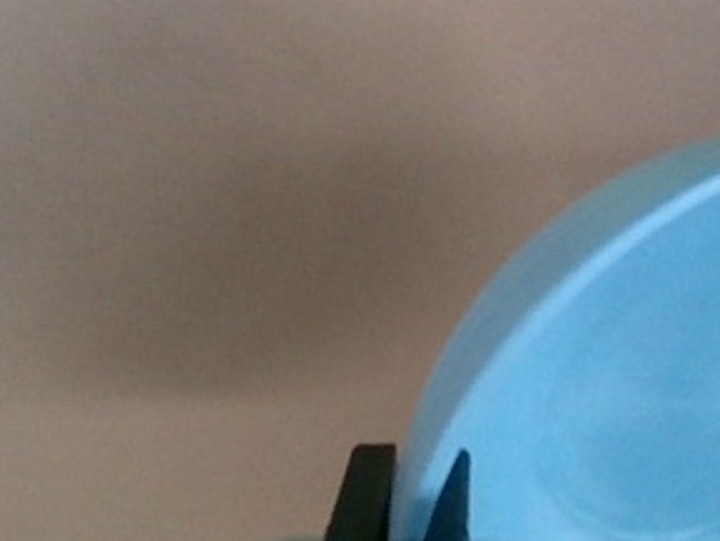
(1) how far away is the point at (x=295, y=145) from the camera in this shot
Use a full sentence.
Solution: The point at (x=295, y=145) lies at roughly 11.8 inches from the camera.
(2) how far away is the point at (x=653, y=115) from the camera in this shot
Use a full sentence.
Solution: The point at (x=653, y=115) lies at roughly 11.9 inches from the camera.
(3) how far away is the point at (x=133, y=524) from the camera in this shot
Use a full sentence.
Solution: The point at (x=133, y=524) lies at roughly 14.2 inches from the camera.
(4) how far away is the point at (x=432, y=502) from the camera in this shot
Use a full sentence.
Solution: The point at (x=432, y=502) lies at roughly 5.1 inches from the camera.
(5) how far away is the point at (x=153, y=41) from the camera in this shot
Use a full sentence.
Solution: The point at (x=153, y=41) lies at roughly 11.1 inches from the camera.
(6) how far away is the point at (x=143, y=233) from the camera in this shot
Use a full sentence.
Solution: The point at (x=143, y=233) lies at roughly 12.2 inches from the camera.
